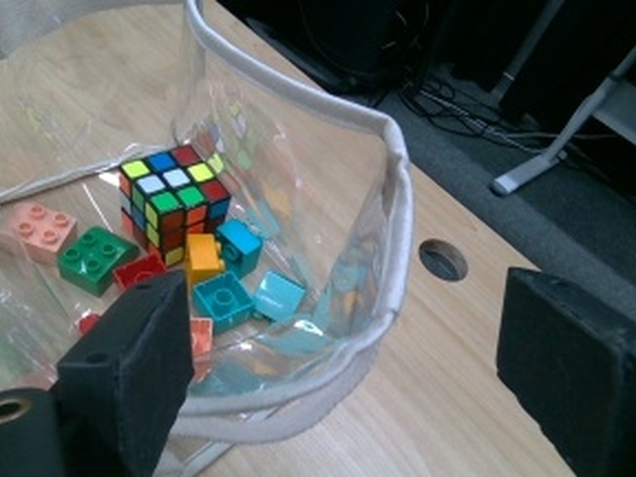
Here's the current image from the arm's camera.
Width-wise, the green brick at <96, 257> comes in at 0.04 m.
distance from the pink brick at <36, 230> to the green brick at <96, 257> is roughly 0.04 m
The pink brick at <36, 230> appears at a camera distance of 0.32 m.
